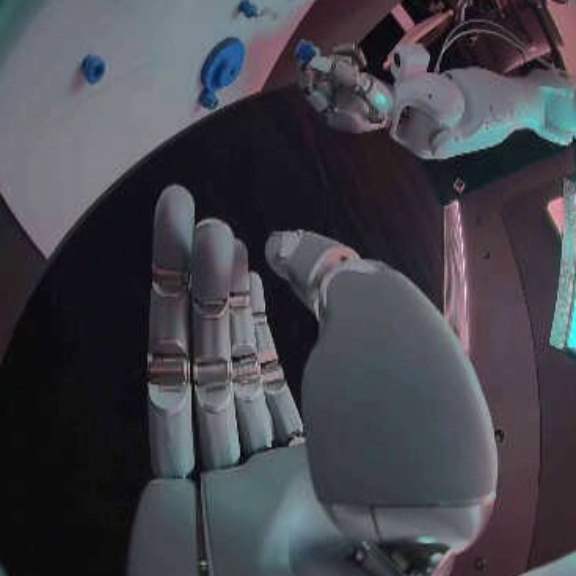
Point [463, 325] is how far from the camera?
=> 57.7 in
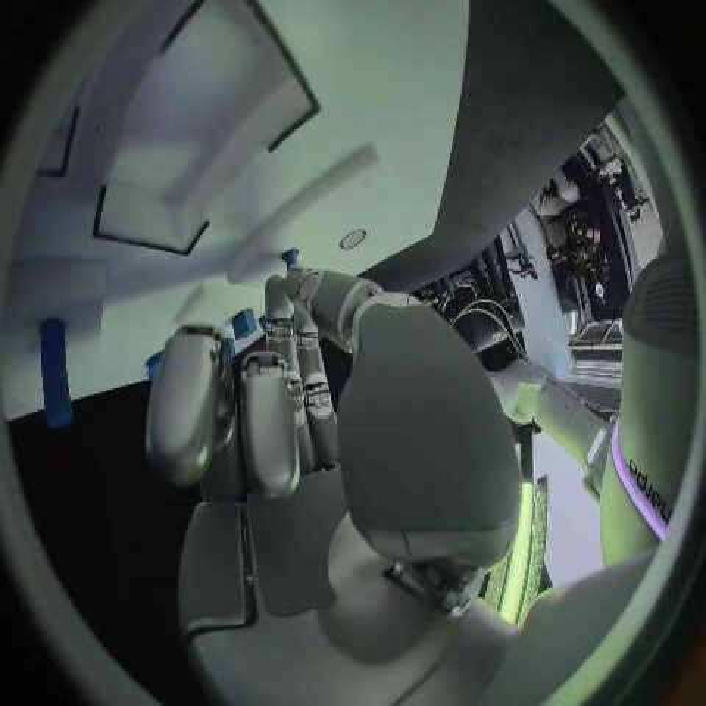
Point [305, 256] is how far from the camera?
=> 5.6 in
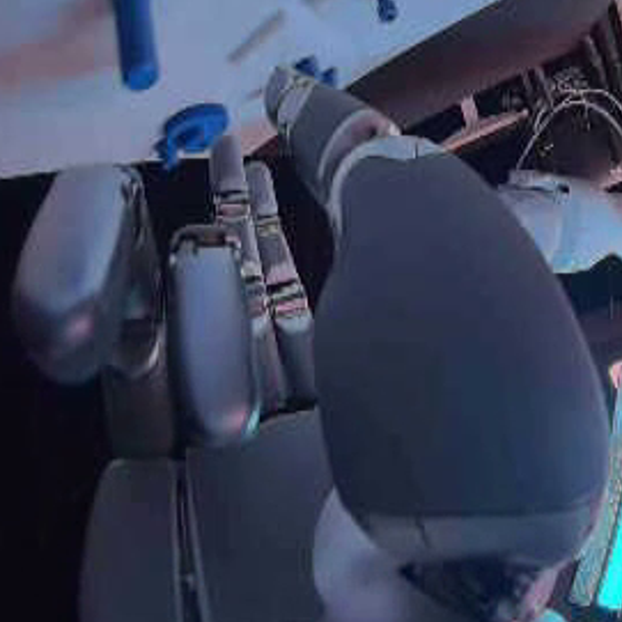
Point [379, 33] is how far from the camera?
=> 8.2 in
